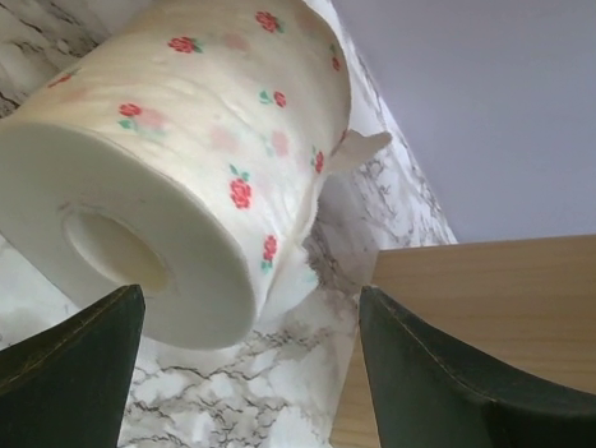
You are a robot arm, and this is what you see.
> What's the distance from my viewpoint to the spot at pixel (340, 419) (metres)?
~0.395 metres
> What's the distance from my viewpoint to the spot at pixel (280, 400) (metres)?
~0.335 metres
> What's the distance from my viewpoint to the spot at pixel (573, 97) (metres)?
~0.509 metres
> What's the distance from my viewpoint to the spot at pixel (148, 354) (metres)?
~0.242 metres
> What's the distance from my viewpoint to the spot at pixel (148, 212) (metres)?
~0.140 metres
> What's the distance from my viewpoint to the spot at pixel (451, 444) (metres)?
~0.079 metres
